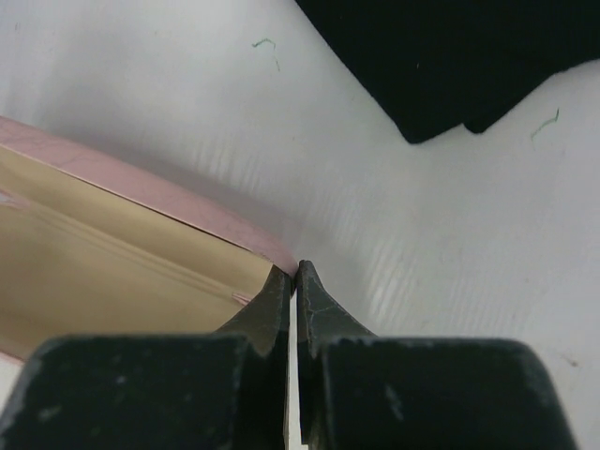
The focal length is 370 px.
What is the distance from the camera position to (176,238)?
6.74 inches

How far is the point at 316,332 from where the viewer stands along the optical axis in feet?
0.255

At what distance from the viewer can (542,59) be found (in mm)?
143

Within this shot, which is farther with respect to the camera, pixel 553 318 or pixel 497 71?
pixel 553 318

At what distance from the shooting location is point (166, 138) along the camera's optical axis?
0.176m

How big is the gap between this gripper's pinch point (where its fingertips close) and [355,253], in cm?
3.7

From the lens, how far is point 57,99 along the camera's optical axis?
0.588 ft

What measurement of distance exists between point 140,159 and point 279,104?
0.073 m

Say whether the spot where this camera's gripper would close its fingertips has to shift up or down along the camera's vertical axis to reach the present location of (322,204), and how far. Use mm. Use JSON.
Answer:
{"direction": "up", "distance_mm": 27}

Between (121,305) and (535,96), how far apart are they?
21.2cm

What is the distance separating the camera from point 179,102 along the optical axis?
0.175 metres

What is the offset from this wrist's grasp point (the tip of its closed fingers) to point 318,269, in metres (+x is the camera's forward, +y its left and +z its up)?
(0.025, -0.011, -0.004)

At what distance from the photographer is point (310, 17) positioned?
0.160 meters

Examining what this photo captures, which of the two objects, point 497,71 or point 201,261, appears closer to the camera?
point 497,71

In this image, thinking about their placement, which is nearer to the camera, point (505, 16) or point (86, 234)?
point (505, 16)

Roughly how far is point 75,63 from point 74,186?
0.062 m

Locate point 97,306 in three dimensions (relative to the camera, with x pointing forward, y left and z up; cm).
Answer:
(17.0, 9.5, -3.7)

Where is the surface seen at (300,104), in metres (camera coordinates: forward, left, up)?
(0.170, 0.000, 0.057)

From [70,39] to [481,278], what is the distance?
22.8cm

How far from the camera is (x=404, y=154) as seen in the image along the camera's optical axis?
0.168 m

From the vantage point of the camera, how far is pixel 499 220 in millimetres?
167

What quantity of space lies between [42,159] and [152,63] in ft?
0.251

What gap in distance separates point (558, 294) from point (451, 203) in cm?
6.5

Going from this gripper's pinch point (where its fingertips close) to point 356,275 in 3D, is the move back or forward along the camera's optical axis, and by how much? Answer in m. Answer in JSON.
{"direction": "forward", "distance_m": 0.024}

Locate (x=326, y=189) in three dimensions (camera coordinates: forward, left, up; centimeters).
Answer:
(17.2, -1.3, 1.7)
